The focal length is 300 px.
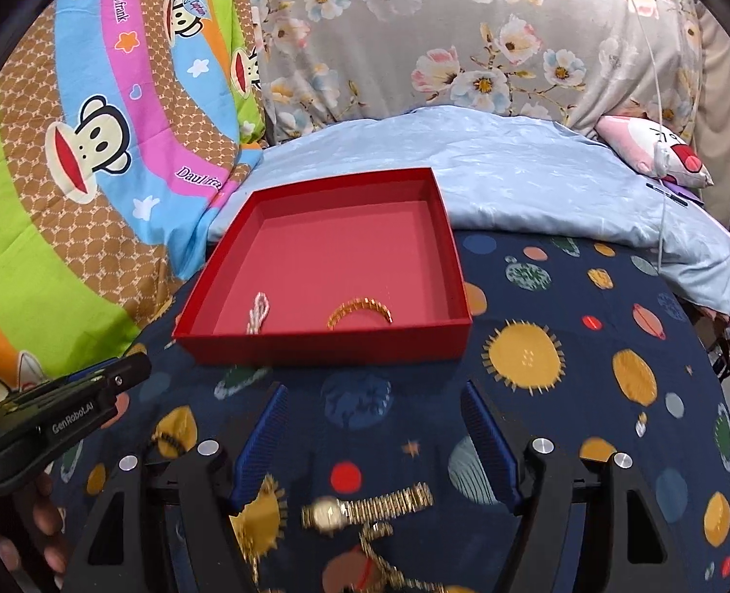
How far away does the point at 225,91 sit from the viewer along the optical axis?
2.030 ft

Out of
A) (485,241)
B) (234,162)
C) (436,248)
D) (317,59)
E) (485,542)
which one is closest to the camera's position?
(485,542)

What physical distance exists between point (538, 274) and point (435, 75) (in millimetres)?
949

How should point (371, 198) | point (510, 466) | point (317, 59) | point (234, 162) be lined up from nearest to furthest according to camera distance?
point (510, 466) < point (371, 198) < point (234, 162) < point (317, 59)

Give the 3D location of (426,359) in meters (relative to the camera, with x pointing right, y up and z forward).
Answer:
(0.046, -0.047, 0.220)

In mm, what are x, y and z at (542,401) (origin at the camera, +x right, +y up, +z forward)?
(127, -74, 178)

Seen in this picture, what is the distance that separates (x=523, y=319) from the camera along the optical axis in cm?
24.2

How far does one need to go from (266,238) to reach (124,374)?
0.28 meters

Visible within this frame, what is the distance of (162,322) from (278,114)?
1005 millimetres

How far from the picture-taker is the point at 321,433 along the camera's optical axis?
0.19 metres

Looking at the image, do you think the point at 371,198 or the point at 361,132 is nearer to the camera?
the point at 371,198

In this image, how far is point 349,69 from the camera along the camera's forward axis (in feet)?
2.85

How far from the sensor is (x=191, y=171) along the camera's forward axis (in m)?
0.52

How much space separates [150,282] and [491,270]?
454mm

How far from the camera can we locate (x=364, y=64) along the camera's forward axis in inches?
33.44

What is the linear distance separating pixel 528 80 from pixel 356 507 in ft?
4.05

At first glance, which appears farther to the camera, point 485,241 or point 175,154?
point 175,154

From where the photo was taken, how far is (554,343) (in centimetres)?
21.5

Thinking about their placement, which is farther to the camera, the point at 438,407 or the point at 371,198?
the point at 371,198

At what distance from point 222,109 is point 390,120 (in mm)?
597

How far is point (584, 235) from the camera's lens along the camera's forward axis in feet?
1.09

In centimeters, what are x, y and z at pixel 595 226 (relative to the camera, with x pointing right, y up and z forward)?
(32.1, 10.3, 32.2)

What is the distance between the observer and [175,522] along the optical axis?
133 millimetres
